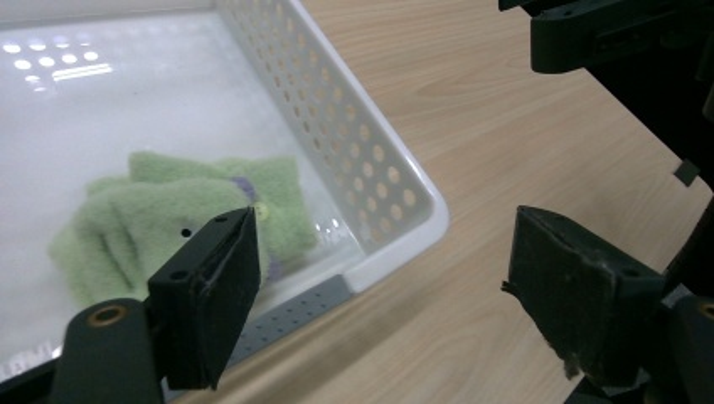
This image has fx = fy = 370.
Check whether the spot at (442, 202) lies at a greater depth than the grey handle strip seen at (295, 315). Yes.
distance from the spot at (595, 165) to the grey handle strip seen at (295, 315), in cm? 35.7 cm.
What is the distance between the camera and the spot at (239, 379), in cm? 18.6 cm.
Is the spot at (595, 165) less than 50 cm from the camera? Yes.
